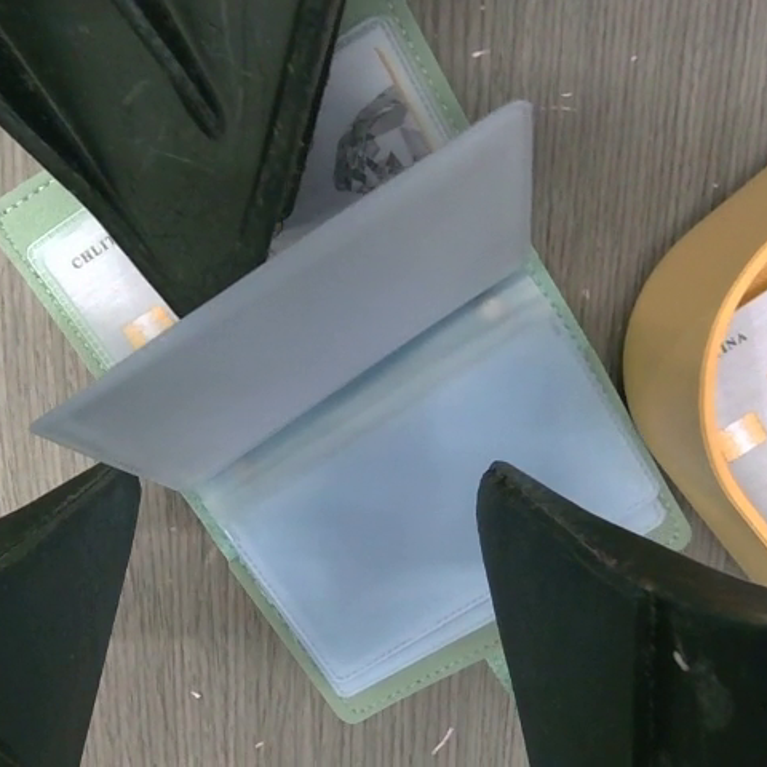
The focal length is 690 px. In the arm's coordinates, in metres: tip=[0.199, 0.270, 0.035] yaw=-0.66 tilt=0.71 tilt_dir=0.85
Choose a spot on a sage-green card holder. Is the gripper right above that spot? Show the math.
Sage-green card holder: pixel (387, 366)
Going straight down, the gripper lands at: (298, 453)
Offset right in the image: about 0.020 m
Offset up in the image: about 0.021 m
Image right, in the arm's axes = (cos(yaw), sin(yaw)) = (cos(-0.66), sin(-0.66)) = (0.790, -0.613)
Image up, in the arm's axes = (-sin(yaw), cos(yaw)) = (0.613, 0.790)
Move = offset right * image right + offset up * image up = 0.020 * (0.790, -0.613) + 0.021 * (0.613, 0.790) = (0.029, 0.004) m
New position = tip + move = (0.199, 0.270) + (0.029, 0.004) = (0.228, 0.274) m
Length of the move = sqrt(0.029^2 + 0.004^2) = 0.029 m
Lined up (within 0.02 m)? 0.029 >= 0.02, so no
